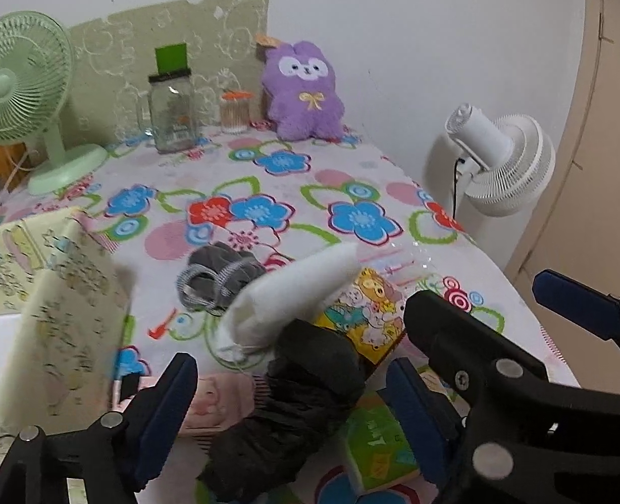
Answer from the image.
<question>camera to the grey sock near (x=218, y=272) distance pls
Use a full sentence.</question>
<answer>In this image, the depth of the grey sock near (x=218, y=272) is roughly 0.211 m.</answer>
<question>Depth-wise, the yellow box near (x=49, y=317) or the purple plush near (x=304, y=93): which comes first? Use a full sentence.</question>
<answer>The yellow box near (x=49, y=317) and the purple plush near (x=304, y=93) differ in depth, and the closer of them is the yellow box.</answer>
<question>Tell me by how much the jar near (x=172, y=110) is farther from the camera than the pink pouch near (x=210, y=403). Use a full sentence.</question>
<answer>The depth offset of the jar near (x=172, y=110) relative to the pink pouch near (x=210, y=403) is 0.266 m.</answer>
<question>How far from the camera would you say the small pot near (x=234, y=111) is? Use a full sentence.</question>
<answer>The depth of the small pot near (x=234, y=111) is 0.518 m.</answer>
